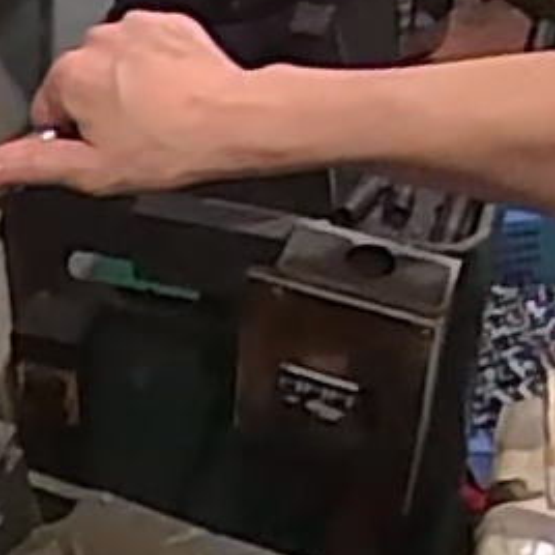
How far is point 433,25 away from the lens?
3.902ft

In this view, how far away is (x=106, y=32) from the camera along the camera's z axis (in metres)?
0.56

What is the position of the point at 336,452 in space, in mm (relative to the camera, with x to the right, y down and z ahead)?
(39, 118, 953)

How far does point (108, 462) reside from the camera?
1.09m

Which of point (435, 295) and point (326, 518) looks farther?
point (326, 518)

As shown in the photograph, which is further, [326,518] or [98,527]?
[326,518]

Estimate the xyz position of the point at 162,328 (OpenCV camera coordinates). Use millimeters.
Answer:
(-88, 39, 1058)

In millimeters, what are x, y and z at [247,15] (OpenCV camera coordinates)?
(-19, -168, 887)

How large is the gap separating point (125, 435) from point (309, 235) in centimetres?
25.9

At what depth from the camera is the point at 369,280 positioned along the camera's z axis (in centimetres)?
90.7

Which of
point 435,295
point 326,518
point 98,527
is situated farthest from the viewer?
point 326,518

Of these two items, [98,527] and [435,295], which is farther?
[435,295]

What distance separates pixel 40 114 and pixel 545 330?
0.80 metres

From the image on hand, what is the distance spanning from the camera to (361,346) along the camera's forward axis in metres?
0.90

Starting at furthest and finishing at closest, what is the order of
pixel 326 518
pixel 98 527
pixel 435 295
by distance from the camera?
1. pixel 326 518
2. pixel 435 295
3. pixel 98 527

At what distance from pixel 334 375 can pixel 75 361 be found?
0.23m

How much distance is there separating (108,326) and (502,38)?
1.437 ft

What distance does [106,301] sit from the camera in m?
1.04

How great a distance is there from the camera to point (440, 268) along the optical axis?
35.78 inches

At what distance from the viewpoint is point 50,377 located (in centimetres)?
105.0

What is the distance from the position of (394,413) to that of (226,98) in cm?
43.3

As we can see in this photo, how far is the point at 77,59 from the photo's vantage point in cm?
55.1

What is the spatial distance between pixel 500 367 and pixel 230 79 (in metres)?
0.76
